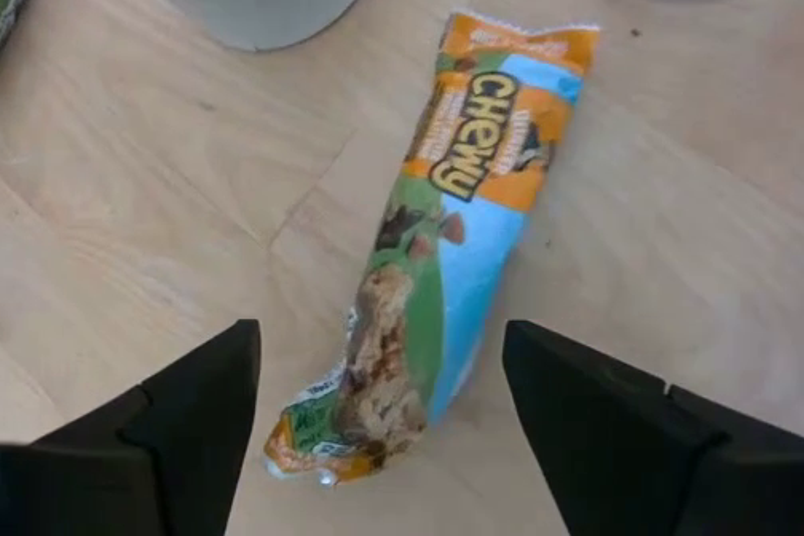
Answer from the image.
- To center the gripper on the orange-ended bar, go left or right?
- Right
- need the TCP aimed at the orange-ended bar, camera frame up or down?
- Up
- If the end effector travels 1 cm straight along where it's pointed, does it stop short of the orange-ended bar? Return a boolean.
- True
